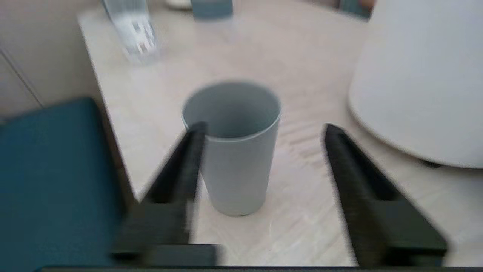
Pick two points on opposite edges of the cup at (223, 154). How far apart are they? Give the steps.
Actual size ≈ 12.0 cm
Endpoints: (214, 206), (237, 81)
Size in the image = √((237 - 214)² + (206 - 81)²) = 127 px
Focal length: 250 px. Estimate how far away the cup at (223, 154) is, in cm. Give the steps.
Depth = focal length · actual size / size in the image = 250 · 12.0 / 127 = 23.6 cm
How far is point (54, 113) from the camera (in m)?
0.903
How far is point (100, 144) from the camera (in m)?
0.779
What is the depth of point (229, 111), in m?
0.221
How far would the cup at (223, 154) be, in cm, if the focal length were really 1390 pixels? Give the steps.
Depth = focal length · actual size / size in the image = 1390 · 12.0 / 127 = 131.3 cm
